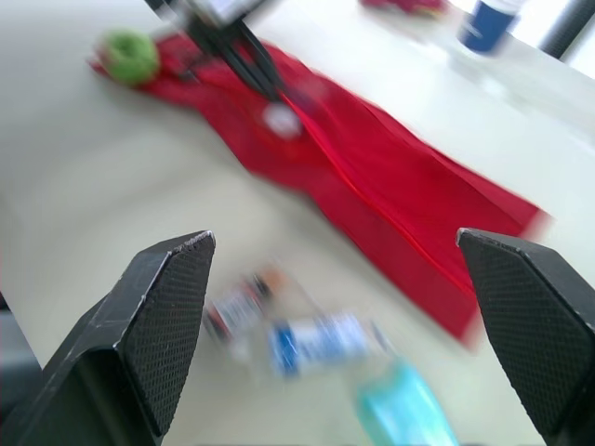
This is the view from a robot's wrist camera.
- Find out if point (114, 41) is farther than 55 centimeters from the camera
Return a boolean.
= False
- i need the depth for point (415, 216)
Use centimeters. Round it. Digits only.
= 33
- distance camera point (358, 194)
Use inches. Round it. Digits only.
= 13
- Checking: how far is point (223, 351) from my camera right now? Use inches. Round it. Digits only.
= 10
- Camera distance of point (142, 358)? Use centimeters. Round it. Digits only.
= 6
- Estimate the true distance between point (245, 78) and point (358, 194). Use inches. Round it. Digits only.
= 6
